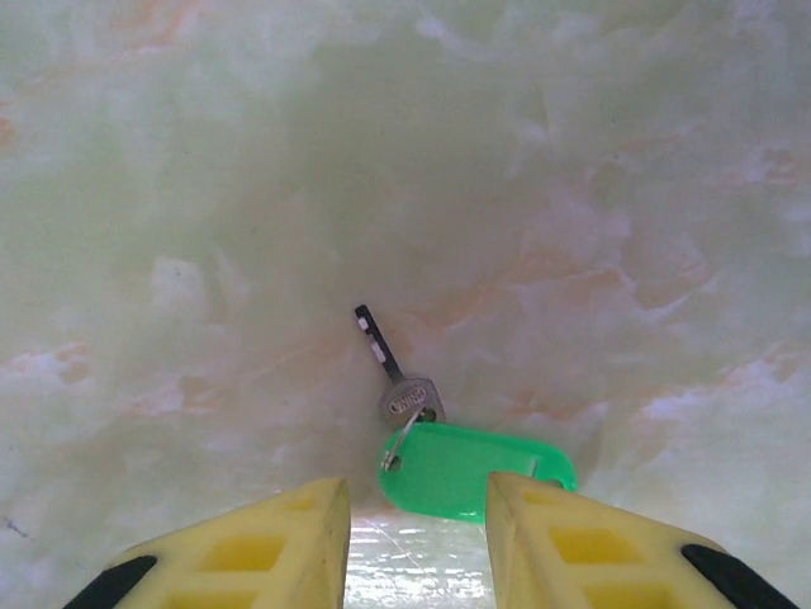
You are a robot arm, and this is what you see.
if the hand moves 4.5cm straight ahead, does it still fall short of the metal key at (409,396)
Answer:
no
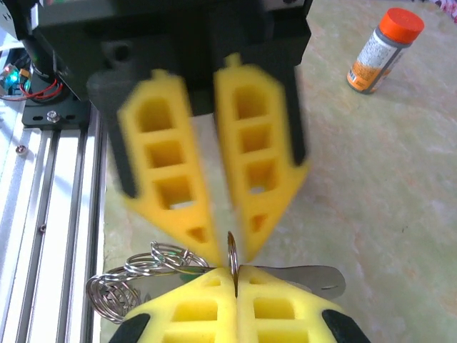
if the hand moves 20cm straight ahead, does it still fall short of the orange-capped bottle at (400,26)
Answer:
yes
